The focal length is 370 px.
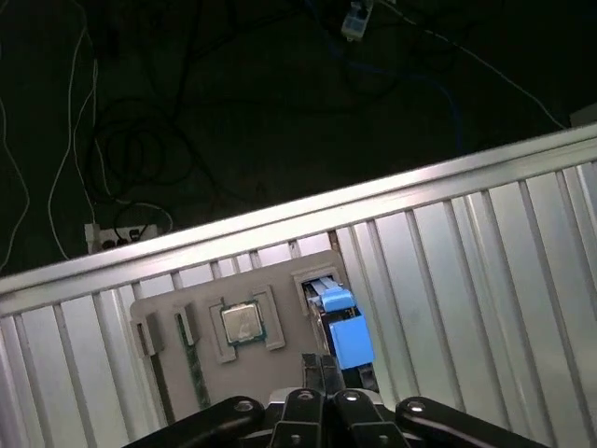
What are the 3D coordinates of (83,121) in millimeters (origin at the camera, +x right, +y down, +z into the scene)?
(-708, -353, 1203)

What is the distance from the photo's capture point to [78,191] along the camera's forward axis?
3.935 feet

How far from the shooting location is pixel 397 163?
1206 millimetres

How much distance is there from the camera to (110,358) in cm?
35.8

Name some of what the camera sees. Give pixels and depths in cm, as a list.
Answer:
- disk (344, 329): 20.4 cm
- processor chip (241, 323): 34.1 cm
- memory stick (194, 372): 33.2 cm
- grey parts tray (281, 281): 35.6 cm

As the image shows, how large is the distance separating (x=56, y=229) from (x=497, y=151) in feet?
4.25

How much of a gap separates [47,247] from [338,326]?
1.30 metres

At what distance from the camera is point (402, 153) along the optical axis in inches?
47.51

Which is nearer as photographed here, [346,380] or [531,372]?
[346,380]

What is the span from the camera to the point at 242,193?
1.20 metres

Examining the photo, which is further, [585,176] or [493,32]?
[493,32]

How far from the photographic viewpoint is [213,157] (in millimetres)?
1197

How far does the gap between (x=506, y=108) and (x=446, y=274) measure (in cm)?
110.9

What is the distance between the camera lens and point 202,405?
33.9cm

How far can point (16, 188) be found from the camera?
1.20 metres

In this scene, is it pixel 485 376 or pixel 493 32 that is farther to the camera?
pixel 493 32

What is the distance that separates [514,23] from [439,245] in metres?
1.25

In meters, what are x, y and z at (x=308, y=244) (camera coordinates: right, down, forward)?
(0.010, 0.015, 0.364)
